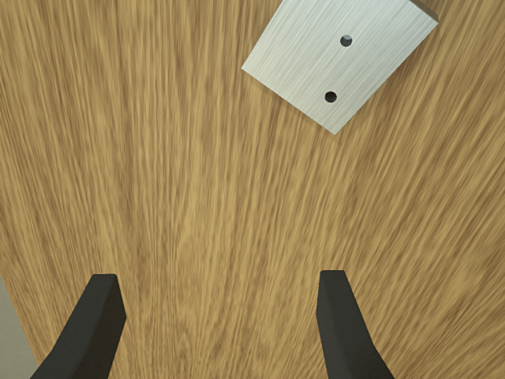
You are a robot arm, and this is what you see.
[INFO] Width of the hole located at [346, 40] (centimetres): 0.7
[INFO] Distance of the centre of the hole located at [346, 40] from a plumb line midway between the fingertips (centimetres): 4.5
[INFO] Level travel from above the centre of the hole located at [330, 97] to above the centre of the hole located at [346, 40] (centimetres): 3.6
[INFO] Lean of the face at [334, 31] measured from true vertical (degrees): 90
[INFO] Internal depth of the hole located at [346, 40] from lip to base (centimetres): 1.4
